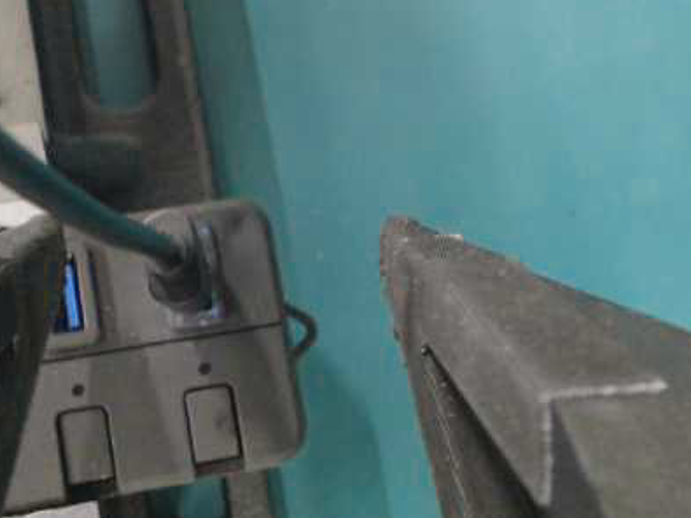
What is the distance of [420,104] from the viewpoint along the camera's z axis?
0.838 ft

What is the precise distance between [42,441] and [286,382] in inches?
1.56

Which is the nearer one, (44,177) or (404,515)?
(44,177)

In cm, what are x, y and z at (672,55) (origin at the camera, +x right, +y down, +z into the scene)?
(7.5, -4.7, 26.7)

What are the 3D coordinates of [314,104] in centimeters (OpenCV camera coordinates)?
(-0.7, -3.4, 25.2)

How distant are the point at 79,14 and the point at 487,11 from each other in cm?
9.2

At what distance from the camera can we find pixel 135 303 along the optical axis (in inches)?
7.19

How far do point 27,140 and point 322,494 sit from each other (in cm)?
9.8

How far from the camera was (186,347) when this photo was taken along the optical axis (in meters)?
0.18

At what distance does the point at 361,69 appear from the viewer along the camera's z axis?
0.26 meters

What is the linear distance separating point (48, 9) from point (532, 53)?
4.28 inches

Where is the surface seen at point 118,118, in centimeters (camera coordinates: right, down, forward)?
(-4.7, -2.9, 23.3)

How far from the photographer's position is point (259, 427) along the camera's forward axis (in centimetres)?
18.3

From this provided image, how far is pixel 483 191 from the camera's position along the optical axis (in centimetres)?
25.4

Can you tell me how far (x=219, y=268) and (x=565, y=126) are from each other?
106 millimetres

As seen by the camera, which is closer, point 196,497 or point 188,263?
point 188,263

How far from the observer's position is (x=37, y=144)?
18.5cm

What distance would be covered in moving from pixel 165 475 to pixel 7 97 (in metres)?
0.08

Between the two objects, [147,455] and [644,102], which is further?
[644,102]

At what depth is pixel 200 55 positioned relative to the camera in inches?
9.80

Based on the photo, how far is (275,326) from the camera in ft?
0.61

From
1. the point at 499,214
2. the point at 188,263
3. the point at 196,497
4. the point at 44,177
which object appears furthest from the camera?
the point at 499,214

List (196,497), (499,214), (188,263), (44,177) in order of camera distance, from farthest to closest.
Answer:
(499,214) → (196,497) → (188,263) → (44,177)
